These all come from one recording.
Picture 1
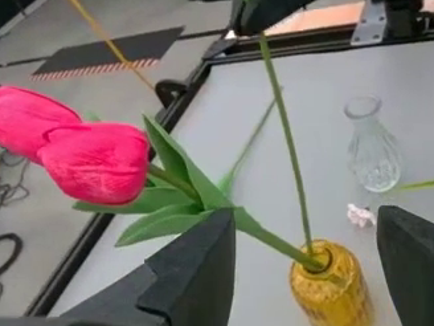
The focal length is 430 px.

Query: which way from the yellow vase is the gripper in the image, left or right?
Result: left
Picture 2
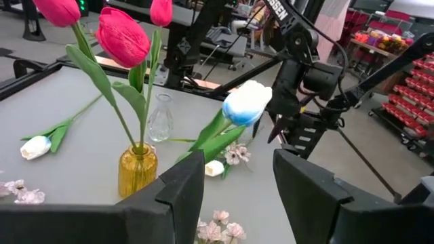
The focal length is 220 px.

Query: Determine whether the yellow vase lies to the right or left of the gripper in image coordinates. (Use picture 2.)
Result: left
